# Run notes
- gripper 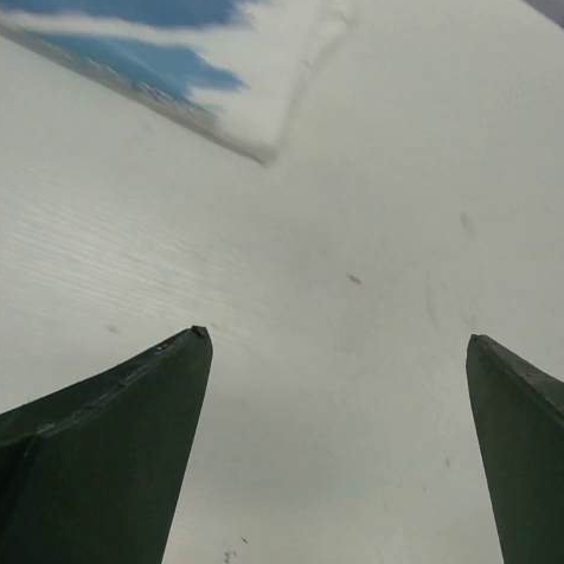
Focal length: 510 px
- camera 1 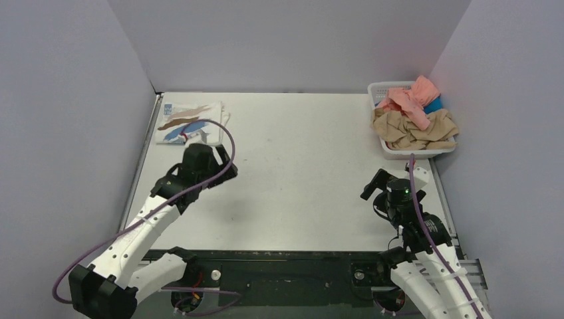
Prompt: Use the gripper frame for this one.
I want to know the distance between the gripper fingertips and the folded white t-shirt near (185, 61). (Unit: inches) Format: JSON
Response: {"answer_in": 13.0}

